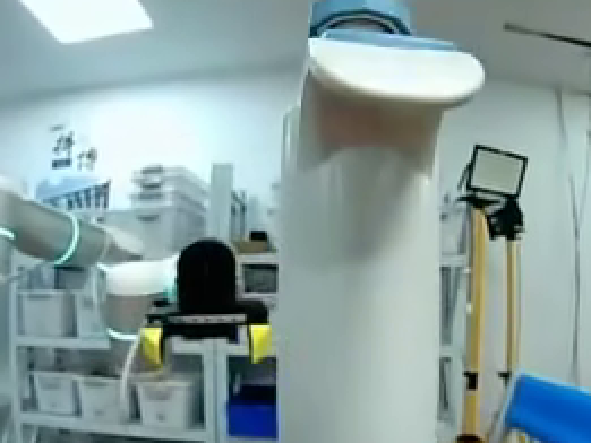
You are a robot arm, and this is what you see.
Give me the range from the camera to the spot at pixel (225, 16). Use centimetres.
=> 242.3
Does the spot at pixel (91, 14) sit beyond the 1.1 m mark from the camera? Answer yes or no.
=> Yes
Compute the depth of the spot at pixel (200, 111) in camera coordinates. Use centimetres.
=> 294.0
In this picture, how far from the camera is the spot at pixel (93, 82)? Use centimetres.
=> 305.4
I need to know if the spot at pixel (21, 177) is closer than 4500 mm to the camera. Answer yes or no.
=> Yes
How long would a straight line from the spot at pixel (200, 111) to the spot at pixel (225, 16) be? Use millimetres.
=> 696
